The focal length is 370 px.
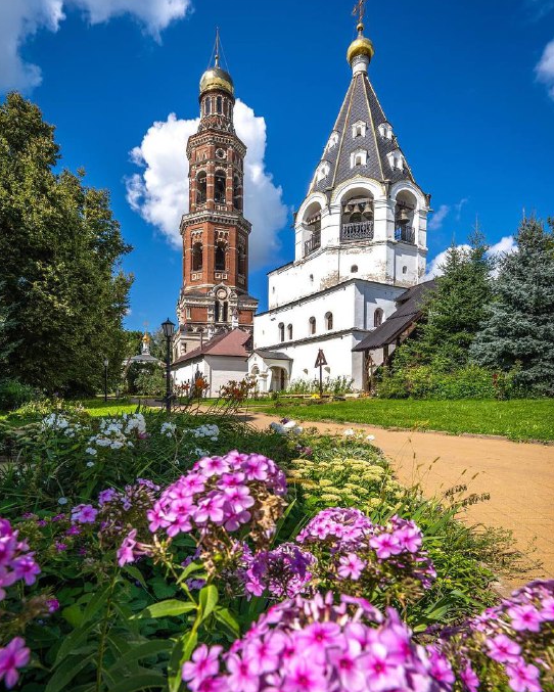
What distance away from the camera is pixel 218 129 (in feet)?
150

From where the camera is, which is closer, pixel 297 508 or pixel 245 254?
pixel 297 508

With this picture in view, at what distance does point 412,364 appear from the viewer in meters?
21.1

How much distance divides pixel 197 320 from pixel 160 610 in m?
44.4

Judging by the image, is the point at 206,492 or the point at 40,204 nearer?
the point at 206,492

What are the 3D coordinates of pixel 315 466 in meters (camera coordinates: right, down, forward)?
(0.45, 1.43, 4.39)

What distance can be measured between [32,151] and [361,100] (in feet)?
94.5

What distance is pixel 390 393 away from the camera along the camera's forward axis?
64.9 feet

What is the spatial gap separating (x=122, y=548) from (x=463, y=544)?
2915mm

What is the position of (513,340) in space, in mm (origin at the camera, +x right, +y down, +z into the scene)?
(10576, -203, 16933)

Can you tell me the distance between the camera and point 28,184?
1463 centimetres

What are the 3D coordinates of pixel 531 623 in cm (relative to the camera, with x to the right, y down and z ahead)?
(56, 61, 81)

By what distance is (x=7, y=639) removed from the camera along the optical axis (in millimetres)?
1243

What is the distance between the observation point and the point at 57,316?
47.4ft

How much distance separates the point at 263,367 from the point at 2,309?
20.9m

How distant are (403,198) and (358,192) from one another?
150 inches

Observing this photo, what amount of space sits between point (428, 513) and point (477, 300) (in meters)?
19.8

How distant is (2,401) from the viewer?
11.6 metres

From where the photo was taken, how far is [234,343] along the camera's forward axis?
37.7m

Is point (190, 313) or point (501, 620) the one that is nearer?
point (501, 620)

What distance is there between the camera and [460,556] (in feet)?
9.15

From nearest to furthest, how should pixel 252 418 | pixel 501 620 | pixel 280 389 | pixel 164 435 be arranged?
pixel 501 620
pixel 164 435
pixel 252 418
pixel 280 389

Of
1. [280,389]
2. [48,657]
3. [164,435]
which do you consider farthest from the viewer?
[280,389]
